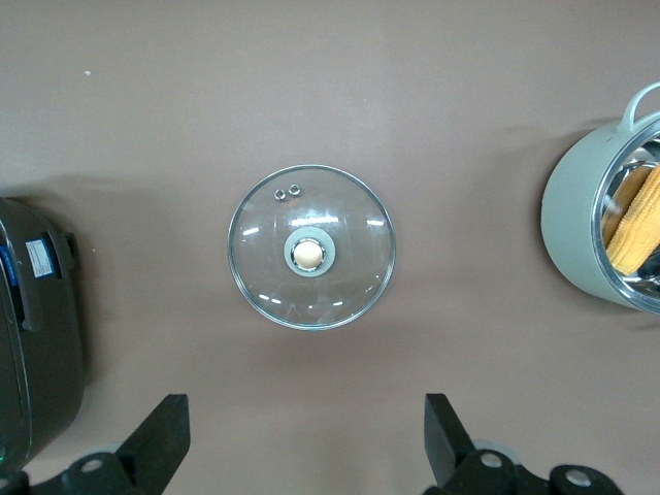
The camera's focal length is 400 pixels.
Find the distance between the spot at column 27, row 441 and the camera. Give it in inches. The spot at column 27, row 441 sits about 18.0 inches away.
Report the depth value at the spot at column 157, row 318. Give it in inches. Roughly 23.3 inches.
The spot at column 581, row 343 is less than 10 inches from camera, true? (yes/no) No
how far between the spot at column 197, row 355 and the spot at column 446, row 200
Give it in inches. They're about 17.0 inches apart.
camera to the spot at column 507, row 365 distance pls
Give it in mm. The depth is 602 millimeters.
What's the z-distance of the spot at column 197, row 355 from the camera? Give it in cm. 60.0 centimeters.
